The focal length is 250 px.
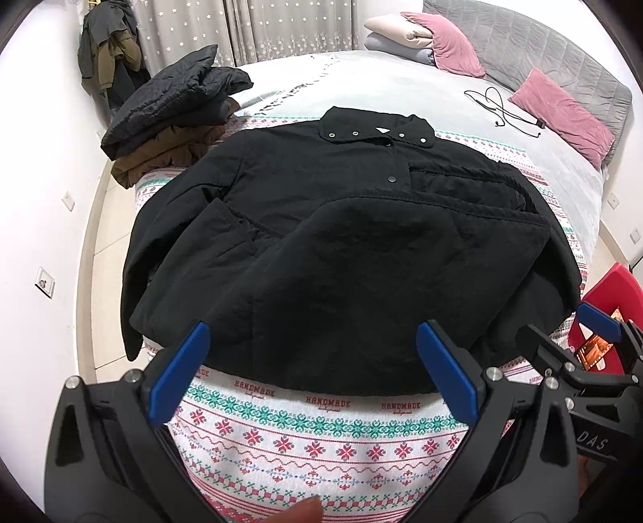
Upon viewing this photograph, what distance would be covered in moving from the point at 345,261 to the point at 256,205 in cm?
22.3

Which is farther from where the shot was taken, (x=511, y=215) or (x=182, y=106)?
(x=182, y=106)

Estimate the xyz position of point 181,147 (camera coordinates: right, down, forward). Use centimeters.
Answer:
(-27.2, -23.2, 42.2)

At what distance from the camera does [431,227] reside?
0.14 metres

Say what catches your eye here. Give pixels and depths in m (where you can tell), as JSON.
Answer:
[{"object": "folded duvet", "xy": [397, 36]}, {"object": "black cable", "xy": [502, 108]}, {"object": "large black jacket", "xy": [321, 241], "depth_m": 0.149}]

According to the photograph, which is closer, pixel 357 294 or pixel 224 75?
pixel 357 294

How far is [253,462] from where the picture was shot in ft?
0.51

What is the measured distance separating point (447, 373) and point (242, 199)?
33.0 centimetres

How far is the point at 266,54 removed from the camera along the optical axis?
1693mm

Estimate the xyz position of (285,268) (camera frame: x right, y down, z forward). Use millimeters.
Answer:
(-17, 5, 153)

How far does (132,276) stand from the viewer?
24.3cm

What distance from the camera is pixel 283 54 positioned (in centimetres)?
175.7

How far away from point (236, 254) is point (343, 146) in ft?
0.99

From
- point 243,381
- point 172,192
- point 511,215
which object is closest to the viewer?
point 511,215

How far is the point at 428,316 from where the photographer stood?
0.466 feet

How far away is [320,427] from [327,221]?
0.17m

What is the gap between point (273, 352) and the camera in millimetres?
161

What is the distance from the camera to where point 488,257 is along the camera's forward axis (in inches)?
5.22
